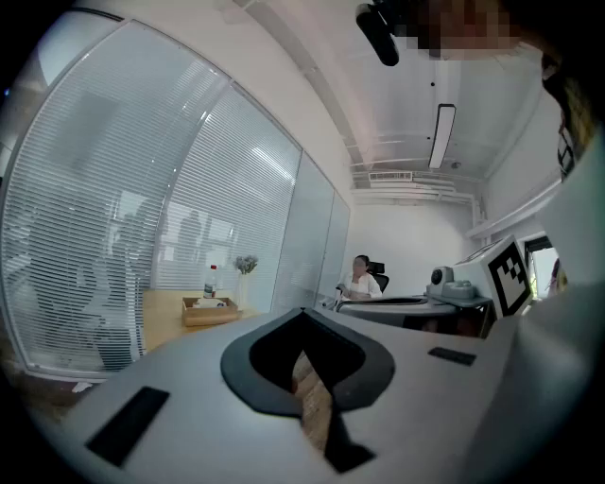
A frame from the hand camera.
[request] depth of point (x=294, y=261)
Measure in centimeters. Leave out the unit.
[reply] 163.3
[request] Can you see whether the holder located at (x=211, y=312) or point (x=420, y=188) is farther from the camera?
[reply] point (x=420, y=188)
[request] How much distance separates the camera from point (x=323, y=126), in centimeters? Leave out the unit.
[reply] 191.4
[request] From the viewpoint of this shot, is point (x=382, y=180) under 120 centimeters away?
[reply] no
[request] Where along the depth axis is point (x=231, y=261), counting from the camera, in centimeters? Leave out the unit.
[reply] 101.5
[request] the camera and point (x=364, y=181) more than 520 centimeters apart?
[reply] no
